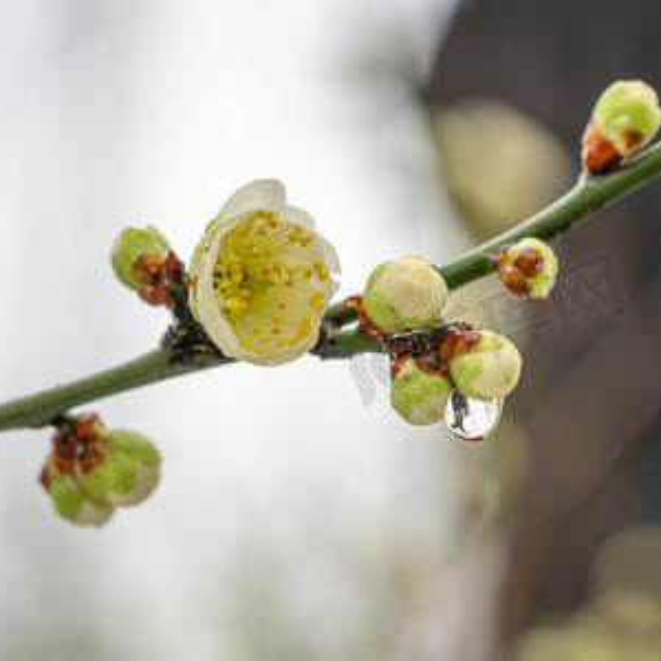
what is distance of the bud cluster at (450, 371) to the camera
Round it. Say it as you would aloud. fourteen centimetres
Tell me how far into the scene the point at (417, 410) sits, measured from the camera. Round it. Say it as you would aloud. fourteen centimetres
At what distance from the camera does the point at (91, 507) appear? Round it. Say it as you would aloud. seventeen centimetres
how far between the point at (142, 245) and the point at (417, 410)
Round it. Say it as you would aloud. four centimetres
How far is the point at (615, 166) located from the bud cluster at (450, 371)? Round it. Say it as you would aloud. three centimetres
